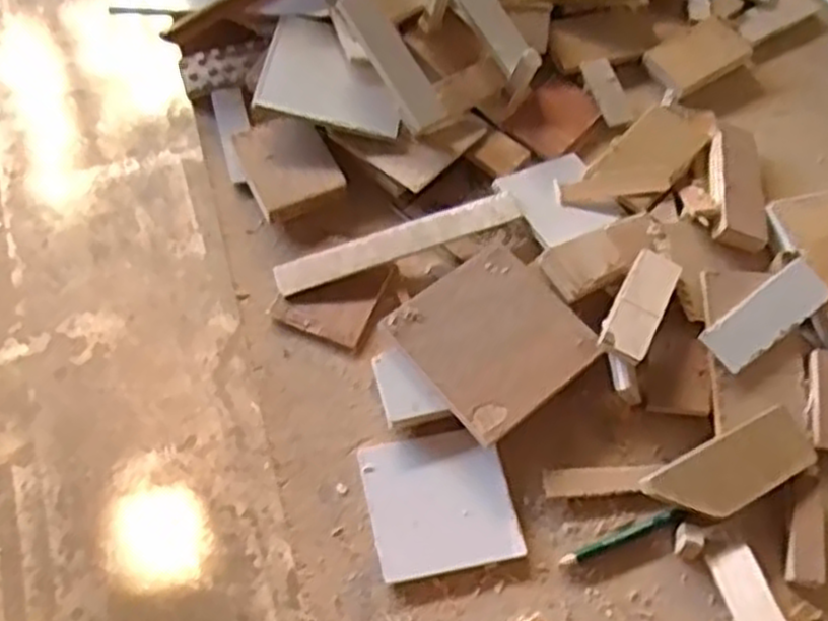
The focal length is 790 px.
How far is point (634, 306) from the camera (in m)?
0.486
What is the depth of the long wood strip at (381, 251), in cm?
52.6
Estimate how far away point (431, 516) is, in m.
0.455
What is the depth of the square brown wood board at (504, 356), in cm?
48.7
